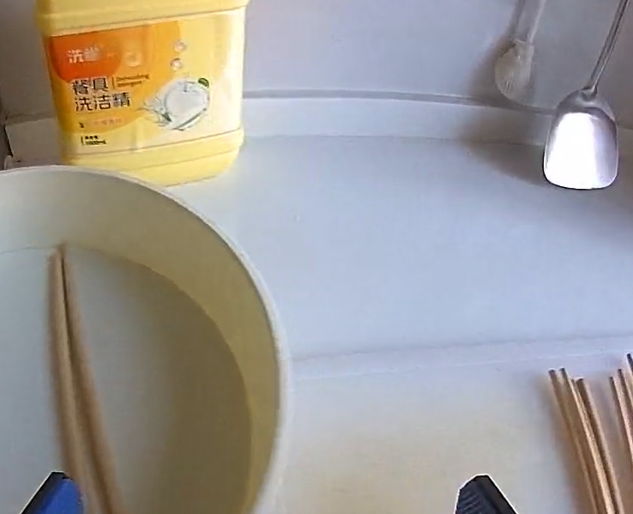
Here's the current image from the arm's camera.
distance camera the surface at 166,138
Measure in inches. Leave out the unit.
14.2

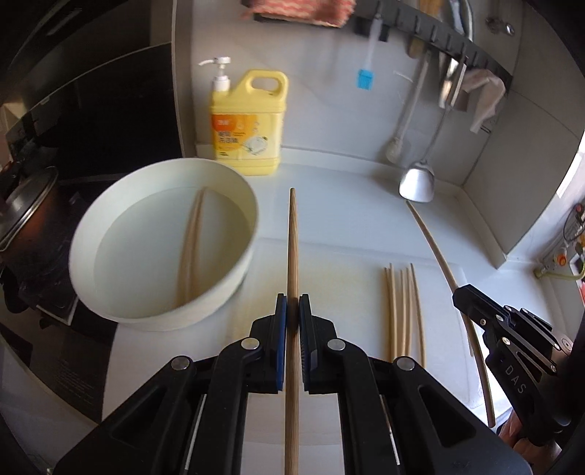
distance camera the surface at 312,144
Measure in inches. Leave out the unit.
18.7

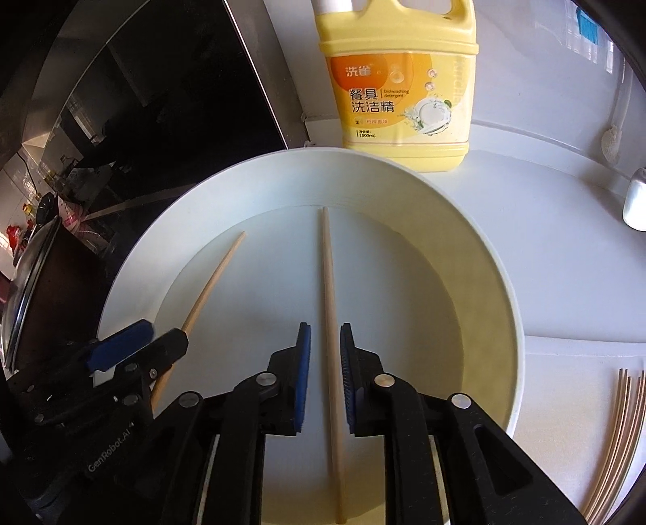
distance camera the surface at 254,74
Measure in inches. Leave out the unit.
6.8

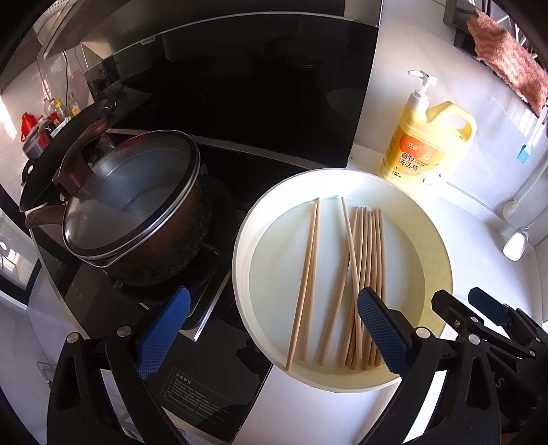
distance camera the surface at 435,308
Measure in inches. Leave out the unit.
4.6

